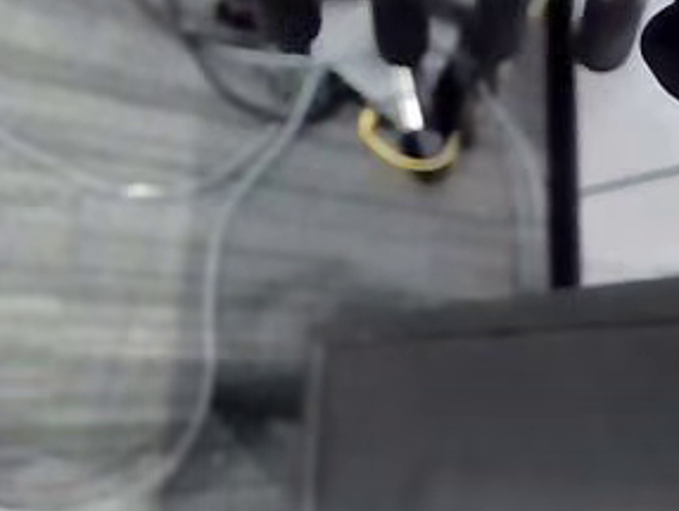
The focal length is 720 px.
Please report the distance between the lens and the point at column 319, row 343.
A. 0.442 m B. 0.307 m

A

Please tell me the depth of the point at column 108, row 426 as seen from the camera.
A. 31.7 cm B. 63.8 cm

B

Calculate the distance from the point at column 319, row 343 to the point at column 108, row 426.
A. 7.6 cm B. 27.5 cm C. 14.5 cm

B

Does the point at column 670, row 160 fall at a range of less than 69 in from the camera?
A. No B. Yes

B

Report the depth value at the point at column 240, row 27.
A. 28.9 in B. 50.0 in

A

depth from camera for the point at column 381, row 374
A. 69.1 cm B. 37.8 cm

B

